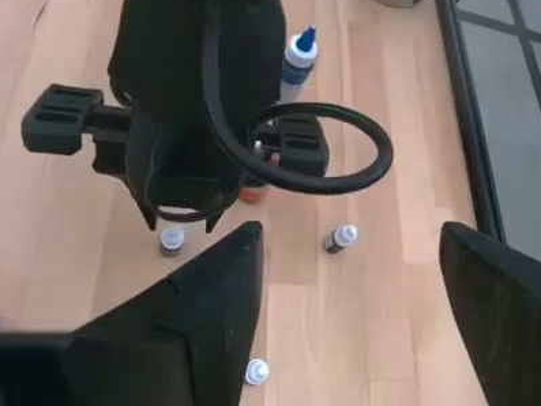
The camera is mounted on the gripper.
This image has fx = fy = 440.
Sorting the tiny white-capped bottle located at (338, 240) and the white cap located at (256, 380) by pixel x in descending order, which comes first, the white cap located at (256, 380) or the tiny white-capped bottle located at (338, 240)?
the tiny white-capped bottle
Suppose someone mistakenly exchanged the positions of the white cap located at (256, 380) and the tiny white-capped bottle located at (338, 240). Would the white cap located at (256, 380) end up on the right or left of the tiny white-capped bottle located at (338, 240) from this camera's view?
right
